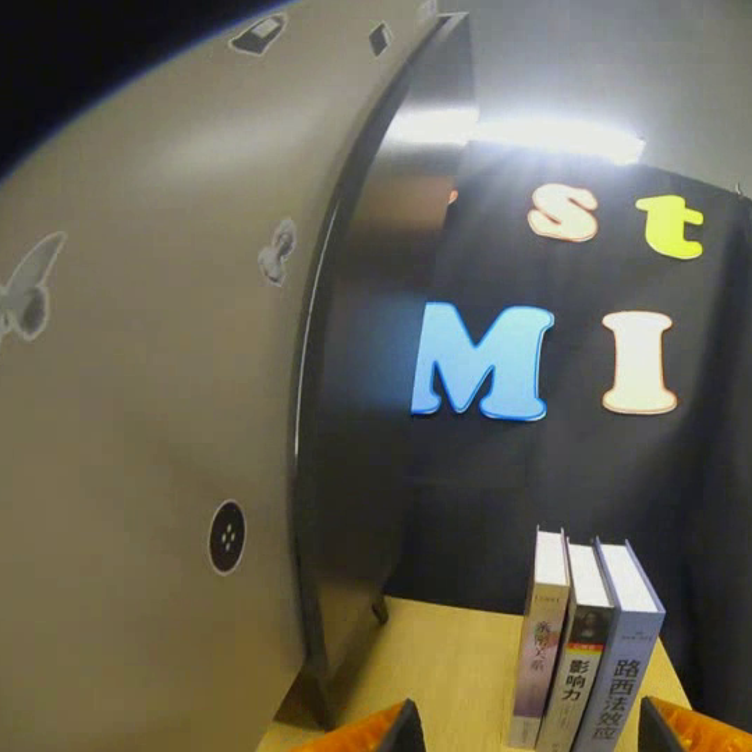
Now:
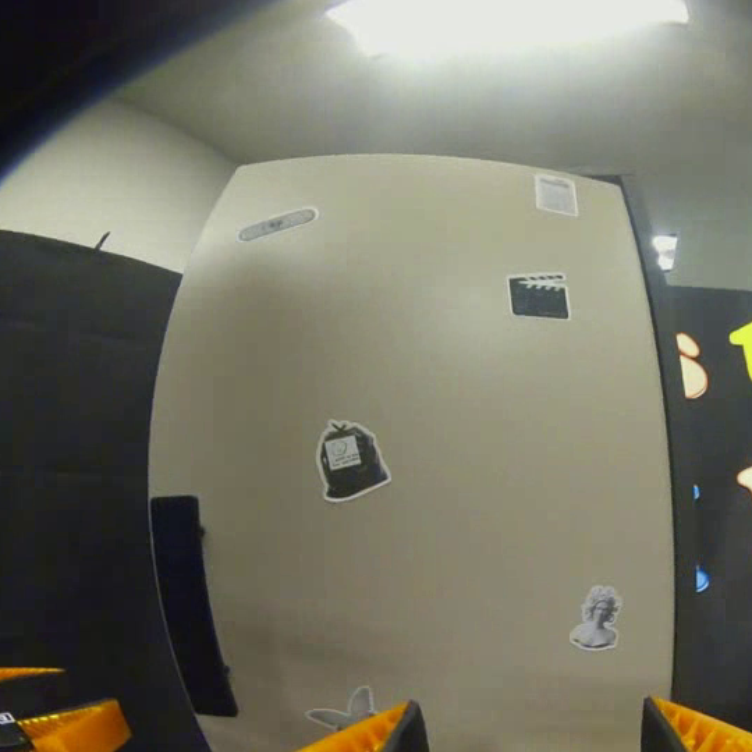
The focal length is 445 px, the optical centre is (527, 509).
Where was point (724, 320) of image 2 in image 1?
[637, 189]
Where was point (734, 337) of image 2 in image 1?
[641, 203]
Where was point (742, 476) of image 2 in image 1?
[608, 319]
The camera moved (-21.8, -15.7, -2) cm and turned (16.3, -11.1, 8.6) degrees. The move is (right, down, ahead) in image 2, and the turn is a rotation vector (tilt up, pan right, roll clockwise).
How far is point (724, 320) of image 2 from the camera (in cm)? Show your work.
Same point in image 1: (637, 189)
Lens distortion: too large to triangulate
Depth ≈ 113.3 cm
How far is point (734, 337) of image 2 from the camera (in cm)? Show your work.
Same point in image 1: (641, 203)
Lens distortion: too large to triangulate
Depth ≈ 111.0 cm
